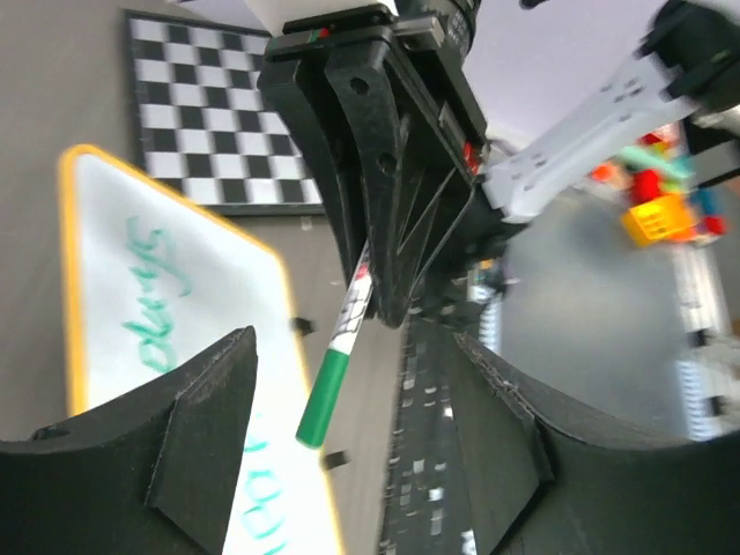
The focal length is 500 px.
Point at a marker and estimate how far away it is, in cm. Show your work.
Position in the image: (316, 419)
Opposite edges: (307, 445), (369, 258)
Span in the image = √((369 - 307)² + (445 - 258)²) = 197 px
Actual span ≈ 8.5 cm
Depth = focal length · actual span / span in the image = 500 · 8.5 / 197 = 21.6 cm
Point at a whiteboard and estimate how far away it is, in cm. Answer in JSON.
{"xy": [172, 280], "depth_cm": 35.6}
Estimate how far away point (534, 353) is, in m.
0.676
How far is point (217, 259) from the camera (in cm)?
42.5
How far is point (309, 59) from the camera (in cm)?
19.2
